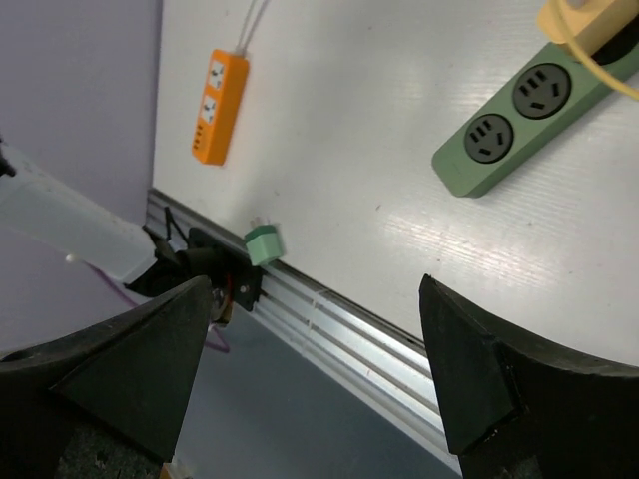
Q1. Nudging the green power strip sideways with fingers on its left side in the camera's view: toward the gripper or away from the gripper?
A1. away from the gripper

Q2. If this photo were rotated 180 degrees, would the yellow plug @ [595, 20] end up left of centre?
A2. yes

